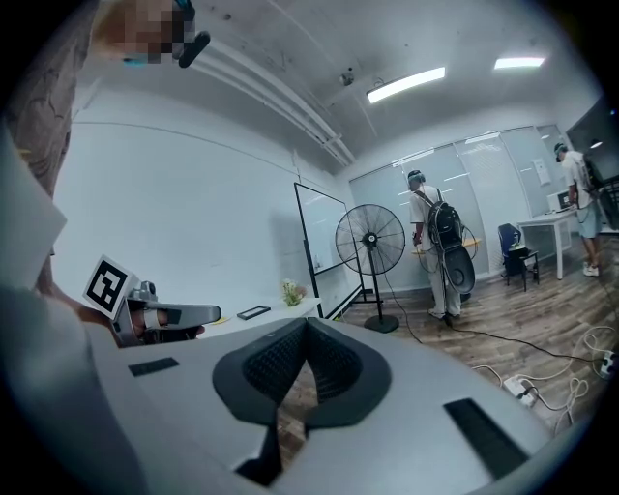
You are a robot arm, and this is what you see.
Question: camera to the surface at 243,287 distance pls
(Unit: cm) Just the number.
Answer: 108

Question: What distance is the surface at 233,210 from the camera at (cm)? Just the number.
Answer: 115

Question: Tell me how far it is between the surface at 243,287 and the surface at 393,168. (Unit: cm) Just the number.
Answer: 321

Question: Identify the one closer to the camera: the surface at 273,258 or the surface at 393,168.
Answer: surface at 273,258

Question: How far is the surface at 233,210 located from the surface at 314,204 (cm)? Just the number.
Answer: 86

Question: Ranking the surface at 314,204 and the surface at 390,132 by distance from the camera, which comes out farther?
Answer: surface at 390,132

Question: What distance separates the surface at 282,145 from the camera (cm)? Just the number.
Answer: 198

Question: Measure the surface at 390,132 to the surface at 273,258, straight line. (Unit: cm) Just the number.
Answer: 340

